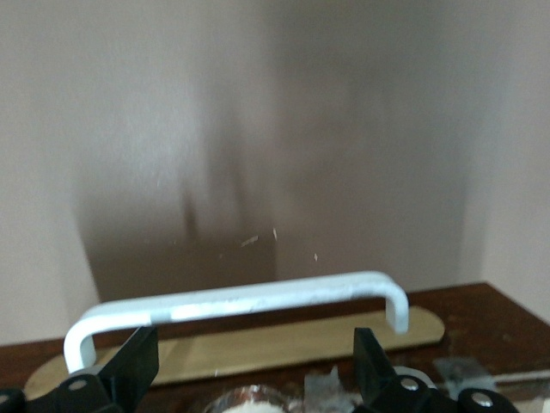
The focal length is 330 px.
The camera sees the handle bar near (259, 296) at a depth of 16.0 cm.
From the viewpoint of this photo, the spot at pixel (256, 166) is 28.9 cm away.
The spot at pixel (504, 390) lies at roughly 14.9 cm from the camera.
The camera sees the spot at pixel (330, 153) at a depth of 29.3 cm.
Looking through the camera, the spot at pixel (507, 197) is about 32.6 cm away.
